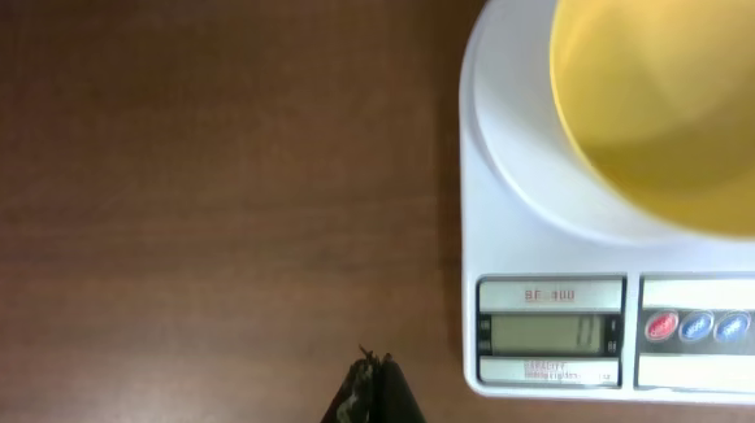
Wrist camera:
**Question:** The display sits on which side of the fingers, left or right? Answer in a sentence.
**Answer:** To line up with the display, the gripper must shift right.

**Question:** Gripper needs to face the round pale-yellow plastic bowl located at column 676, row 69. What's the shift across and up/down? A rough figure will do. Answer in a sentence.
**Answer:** The horizontal and vertical correction to target the round pale-yellow plastic bowl is 5 in right and 2 in up.

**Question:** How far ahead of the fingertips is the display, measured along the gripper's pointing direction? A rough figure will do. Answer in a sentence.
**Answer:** Measured along the approach axis, the fingertips are short of the display by 4 in.

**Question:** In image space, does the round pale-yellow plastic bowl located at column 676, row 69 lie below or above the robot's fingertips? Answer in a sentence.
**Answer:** The round pale-yellow plastic bowl located at column 676, row 69 appears above the robot's fingertips in the frame.

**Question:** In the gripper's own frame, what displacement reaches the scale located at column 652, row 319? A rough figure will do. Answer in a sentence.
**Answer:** Measured from the fingertips in the end effector's frame, the scale located at column 652, row 319 lies 5 in right, 2 in down and 3 in forward.

